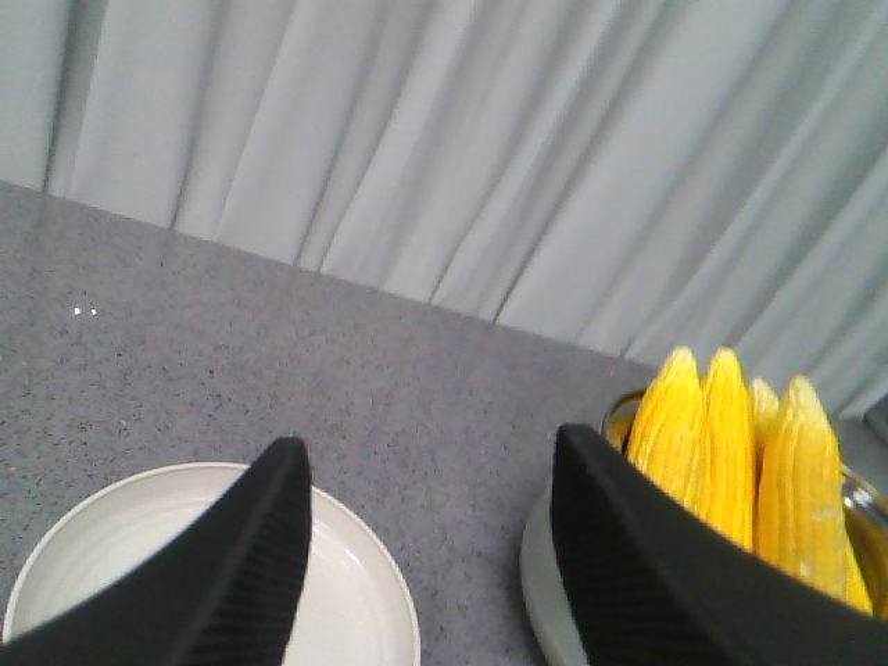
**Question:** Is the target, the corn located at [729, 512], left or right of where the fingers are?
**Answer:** Right

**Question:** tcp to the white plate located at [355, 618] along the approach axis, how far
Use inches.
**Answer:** 8 inches

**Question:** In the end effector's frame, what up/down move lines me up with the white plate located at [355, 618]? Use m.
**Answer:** Down 0.23 metres

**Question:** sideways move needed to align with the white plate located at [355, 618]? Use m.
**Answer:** Left 0.04 metres

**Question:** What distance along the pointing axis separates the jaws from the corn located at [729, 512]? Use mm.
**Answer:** 246 millimetres

